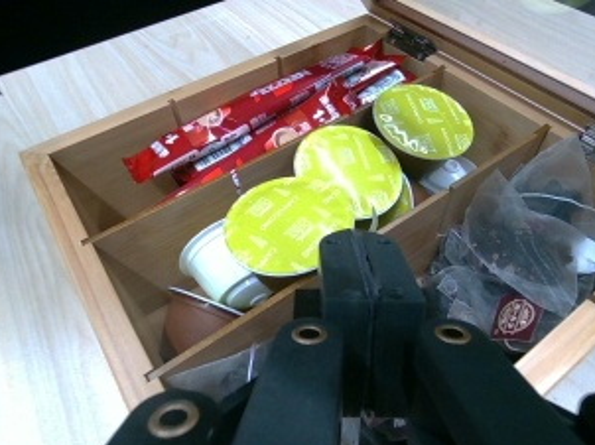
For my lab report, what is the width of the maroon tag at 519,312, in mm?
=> 16 millimeters
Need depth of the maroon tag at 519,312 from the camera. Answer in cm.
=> 16.6 centimeters
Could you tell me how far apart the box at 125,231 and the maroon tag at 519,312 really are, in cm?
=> 16.5 centimeters
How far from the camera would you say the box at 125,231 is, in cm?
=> 18.3 centimeters
